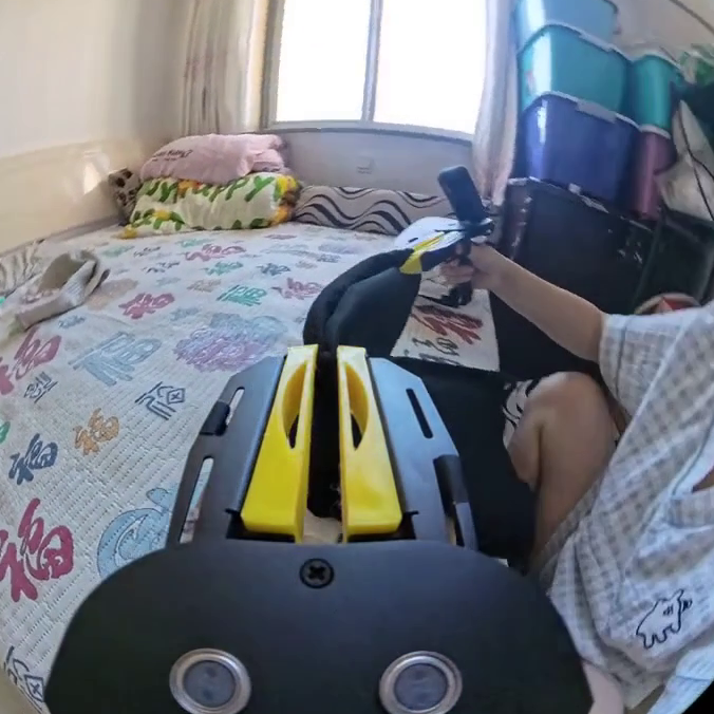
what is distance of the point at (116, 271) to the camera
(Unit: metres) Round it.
0.8 m
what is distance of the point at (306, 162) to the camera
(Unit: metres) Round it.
1.7 m
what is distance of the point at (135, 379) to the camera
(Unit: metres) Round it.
0.4 m
